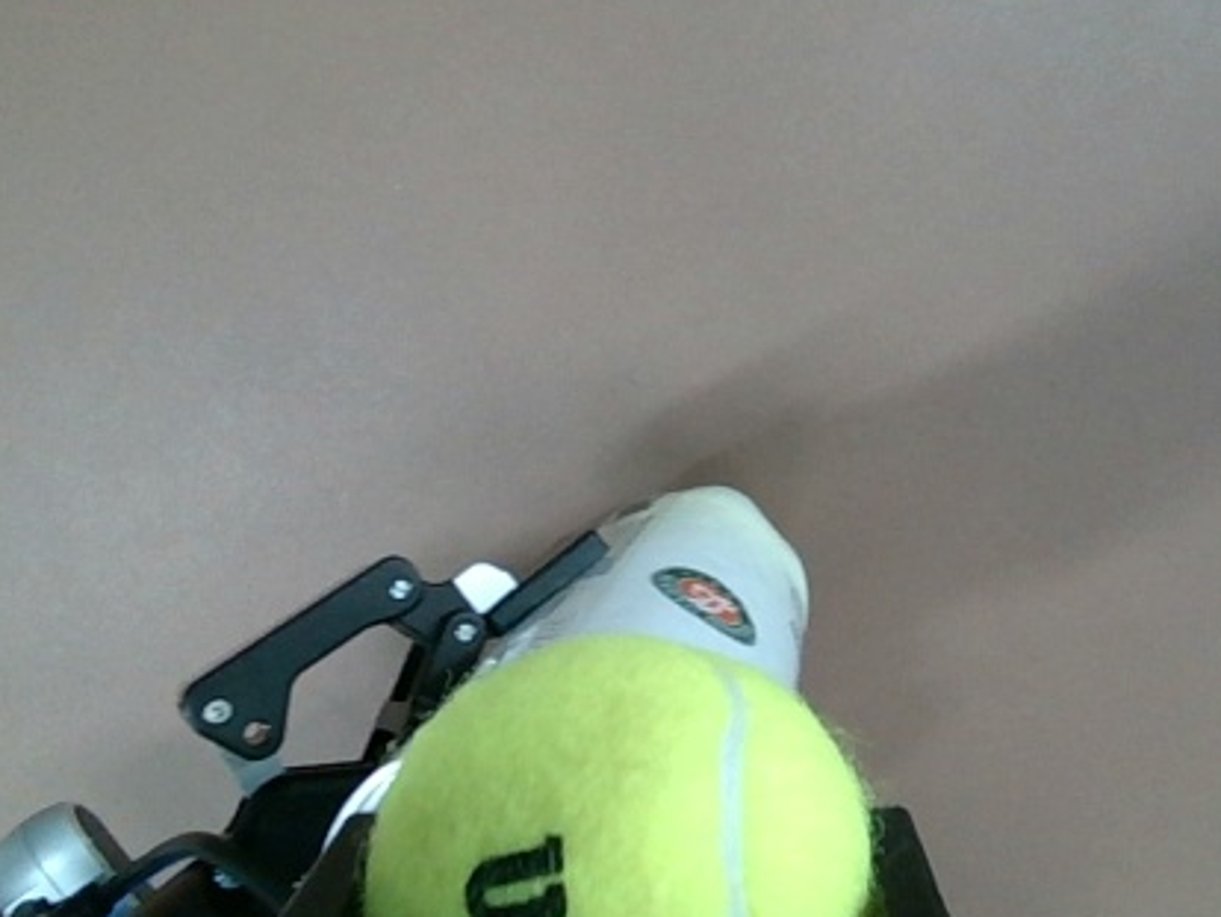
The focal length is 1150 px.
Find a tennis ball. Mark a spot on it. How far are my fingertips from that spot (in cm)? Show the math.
Where the fingertips would meet: pixel (627, 856), depth ~ 16.4 cm
Tennis ball: pixel (620, 900), depth ~ 12.0 cm
Ahead = object depth - fingertip depth = 12.0 - 16.4 = -4.4 cm
Right of the fingertips ~ 0.2 cm
Down from the fingertips ~ -1.1 cm
Straight-line distance = sqrt(ahead**2 + right**2 + down**2) = sqrt((-4.4)**2 + 0.2**2 + (-1.1)**2) = 4.5 cm
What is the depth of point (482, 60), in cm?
37.4
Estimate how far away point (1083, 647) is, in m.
0.40
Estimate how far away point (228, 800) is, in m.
0.44
